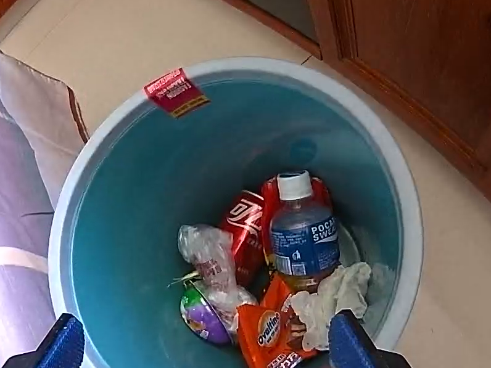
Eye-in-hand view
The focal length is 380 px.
> Which side edge of the image does the white tissue near column 340, row 291 manage to be nearer to than the red can near column 244, row 216, left or right?
Right.
> To centre the white tissue near column 340, row 291, which direction would be productive to pan, right or left?
Right.
> To centre the round bin near column 148, row 174 by extending the frame, which side should I extend, right or left?
Left.
> Looking from the bottom of the picture upward, is the orange snack wrapper near column 272, row 333 seen earlier than the plastic bottle near column 303, row 227?
Yes.
